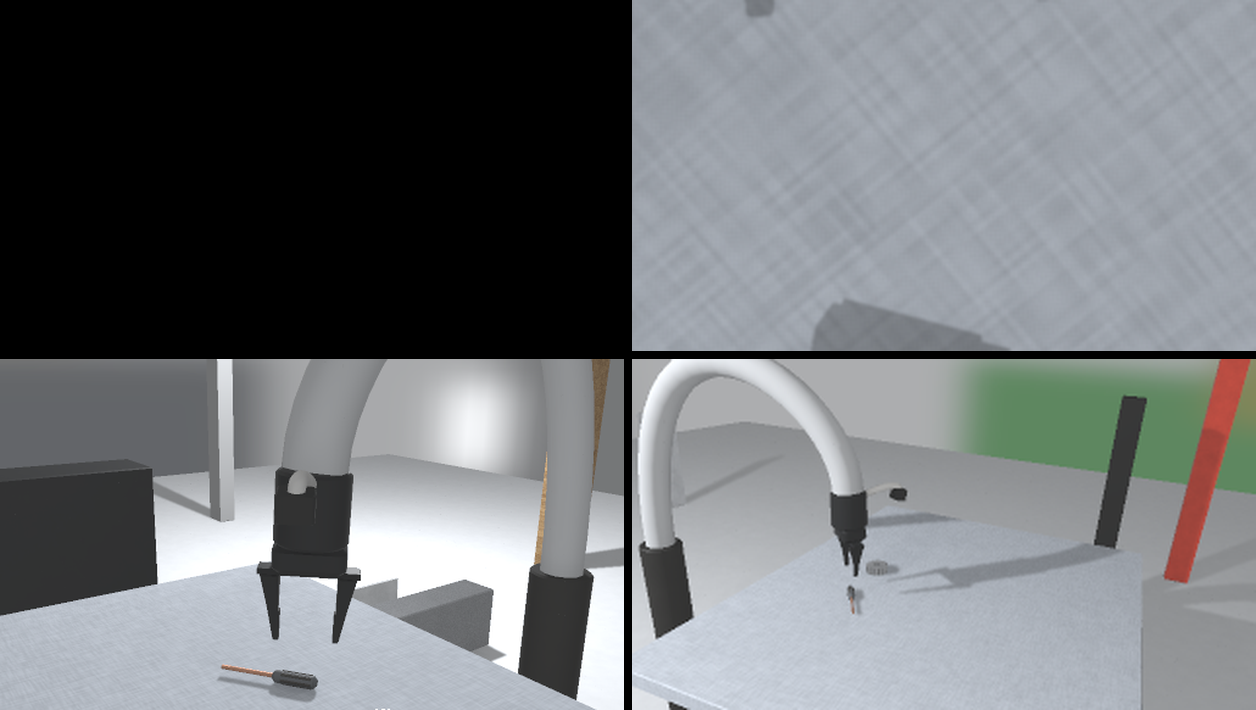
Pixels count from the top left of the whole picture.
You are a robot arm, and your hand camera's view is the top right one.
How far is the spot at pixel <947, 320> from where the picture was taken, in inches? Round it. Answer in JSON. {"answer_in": 8}
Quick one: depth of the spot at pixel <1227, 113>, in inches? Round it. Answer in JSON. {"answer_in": 8}
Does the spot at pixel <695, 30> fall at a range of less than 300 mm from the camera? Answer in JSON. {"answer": true}
